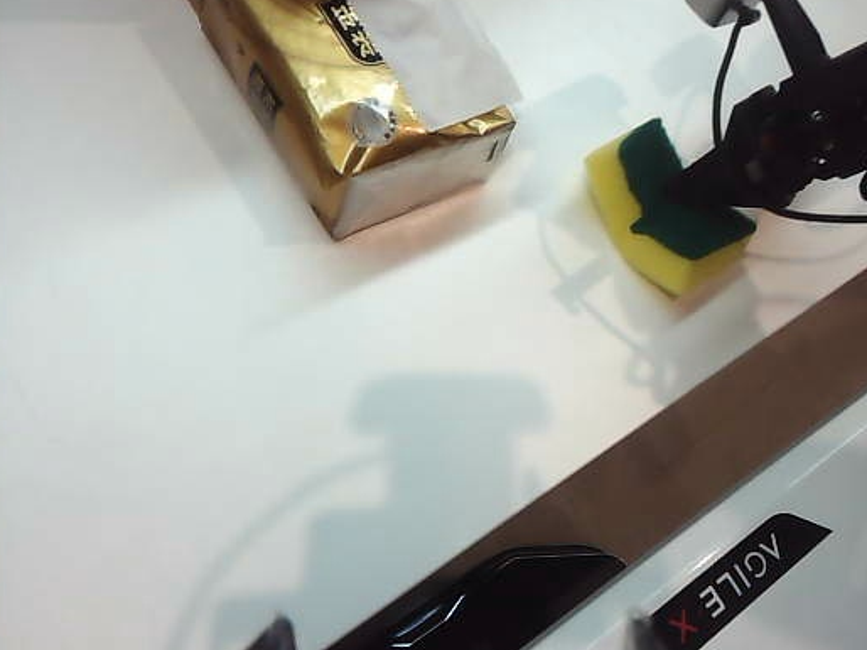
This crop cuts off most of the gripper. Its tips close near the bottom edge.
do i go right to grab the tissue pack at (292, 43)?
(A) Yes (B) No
B
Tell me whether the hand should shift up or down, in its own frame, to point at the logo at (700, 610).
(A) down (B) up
A
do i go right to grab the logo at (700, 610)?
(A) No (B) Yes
B
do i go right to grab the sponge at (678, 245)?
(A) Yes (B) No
A
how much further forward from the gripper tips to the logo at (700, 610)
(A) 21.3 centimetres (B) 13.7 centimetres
A
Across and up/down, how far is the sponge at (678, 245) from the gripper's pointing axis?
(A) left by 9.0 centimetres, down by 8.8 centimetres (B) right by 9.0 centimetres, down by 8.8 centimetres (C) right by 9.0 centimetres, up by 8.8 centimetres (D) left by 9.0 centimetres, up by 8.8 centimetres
B
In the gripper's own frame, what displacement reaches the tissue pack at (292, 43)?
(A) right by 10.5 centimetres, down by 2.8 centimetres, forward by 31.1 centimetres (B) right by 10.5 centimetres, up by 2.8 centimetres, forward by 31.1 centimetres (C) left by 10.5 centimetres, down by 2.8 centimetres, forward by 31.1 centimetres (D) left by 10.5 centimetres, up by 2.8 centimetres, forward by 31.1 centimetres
D
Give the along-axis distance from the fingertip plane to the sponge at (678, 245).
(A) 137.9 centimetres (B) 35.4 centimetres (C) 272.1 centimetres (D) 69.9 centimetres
B
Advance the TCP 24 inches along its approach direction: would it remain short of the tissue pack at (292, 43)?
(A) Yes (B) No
B
